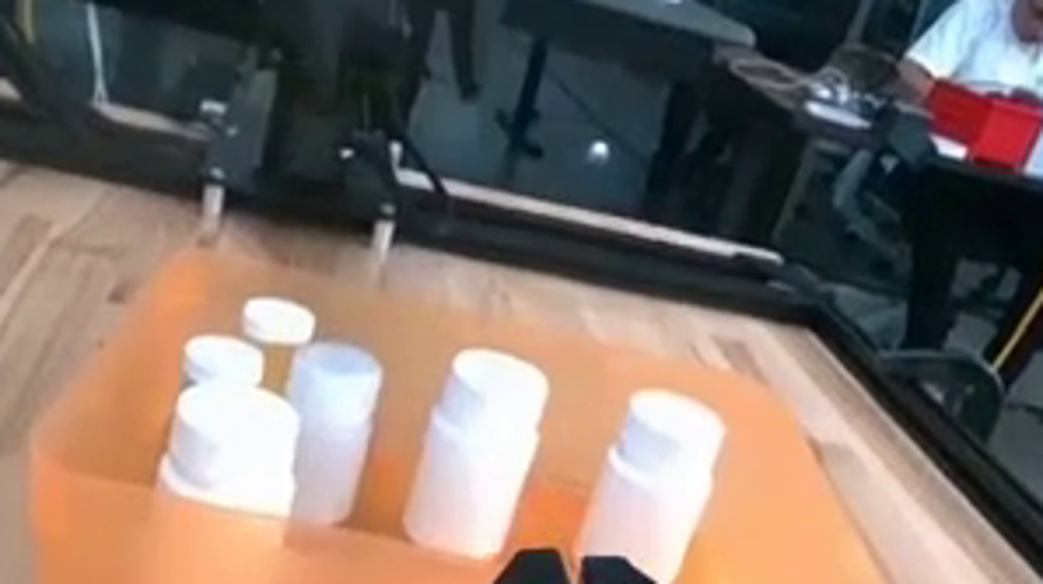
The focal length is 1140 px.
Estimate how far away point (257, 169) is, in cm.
72.5
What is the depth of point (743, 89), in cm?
258.4
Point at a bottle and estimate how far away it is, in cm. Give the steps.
Position in the image: (656, 480)
Opposite edges: (607, 466), (705, 503)
Size in pixels = √((705 - 607)² + (503 - 466)²) = 105 px
Physical size ≈ 3.8 cm
Distance from the camera = focal length · physical size / size in pixels = 1140 · 3.8 / 105 = 41.3 cm
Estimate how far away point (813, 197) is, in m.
3.443
